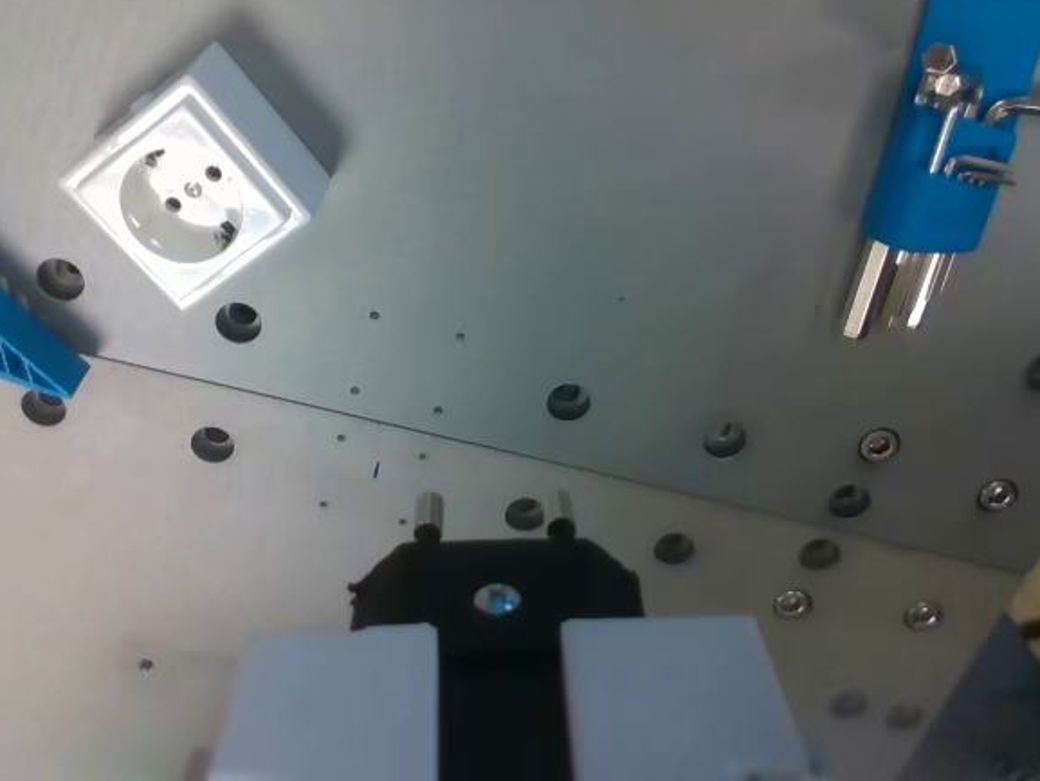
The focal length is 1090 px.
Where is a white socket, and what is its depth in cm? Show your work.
Position in the image: (202, 181)
Opposite edges: (121, 247), (277, 114)
Size in pixels = sqrt((277 - 121)^2 + (247 - 114)^2) = 205 px
Physical size ≈ 7.3 cm
Distance from the camera = focal length * physical size / size in pixels = 1090 * 7.3 / 205 = 38.8 cm
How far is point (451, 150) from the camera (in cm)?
41.3
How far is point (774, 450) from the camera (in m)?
0.478
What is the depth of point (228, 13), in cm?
38.8
